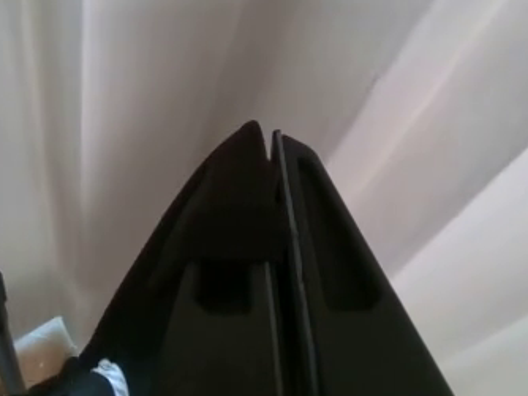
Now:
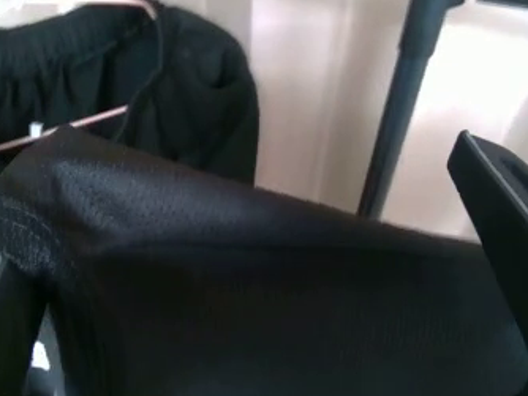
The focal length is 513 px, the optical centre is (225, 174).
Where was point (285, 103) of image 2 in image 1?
out of view
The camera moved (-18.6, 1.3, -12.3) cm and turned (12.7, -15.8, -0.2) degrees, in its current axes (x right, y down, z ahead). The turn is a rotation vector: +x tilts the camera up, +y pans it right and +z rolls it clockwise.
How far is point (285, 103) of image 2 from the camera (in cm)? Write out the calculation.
In image 1: out of view, so can't triangulate
Estimated depth ≈ 64.3 cm
